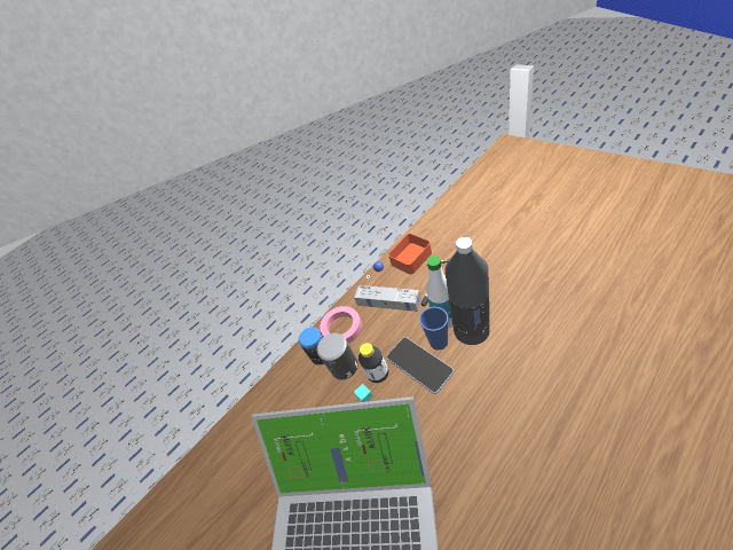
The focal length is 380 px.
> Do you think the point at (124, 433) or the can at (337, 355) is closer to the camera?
can at (337, 355)
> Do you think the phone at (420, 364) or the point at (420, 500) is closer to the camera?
point at (420, 500)
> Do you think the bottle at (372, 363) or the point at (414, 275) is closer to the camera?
bottle at (372, 363)
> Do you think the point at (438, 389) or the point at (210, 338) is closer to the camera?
point at (438, 389)
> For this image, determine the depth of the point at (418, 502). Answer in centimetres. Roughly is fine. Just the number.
72
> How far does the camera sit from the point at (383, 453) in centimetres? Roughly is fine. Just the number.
73
